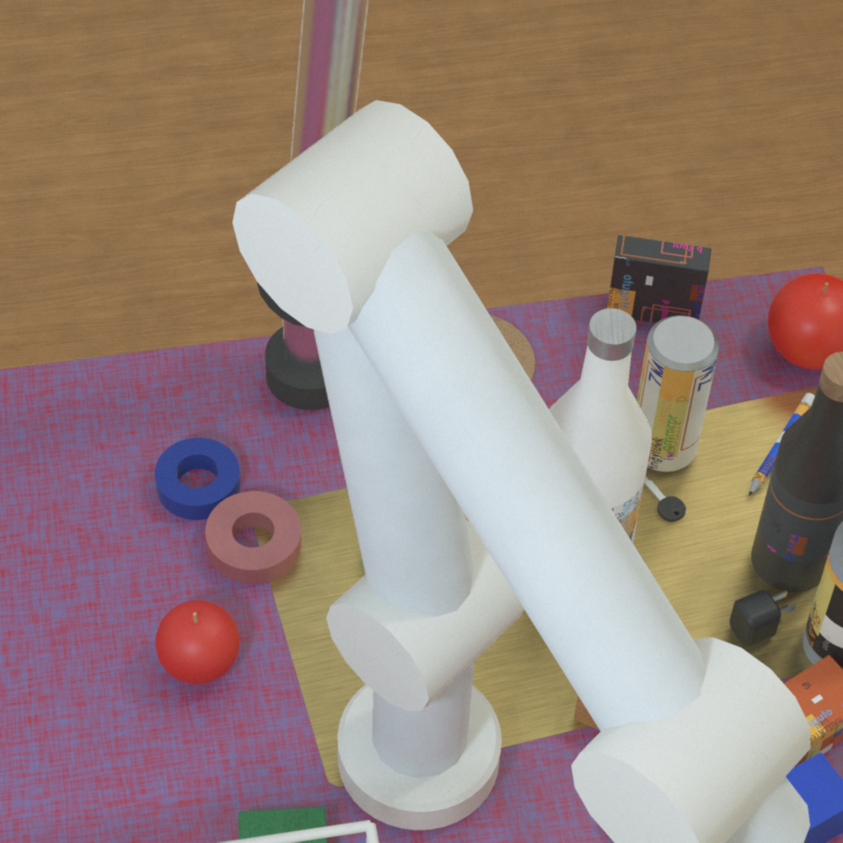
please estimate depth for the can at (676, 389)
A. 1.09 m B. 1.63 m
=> B
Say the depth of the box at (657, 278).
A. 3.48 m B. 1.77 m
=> B
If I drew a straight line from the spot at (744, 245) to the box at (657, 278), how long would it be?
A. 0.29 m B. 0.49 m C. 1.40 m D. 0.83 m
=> C
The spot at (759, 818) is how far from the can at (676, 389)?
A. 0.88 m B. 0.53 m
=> B
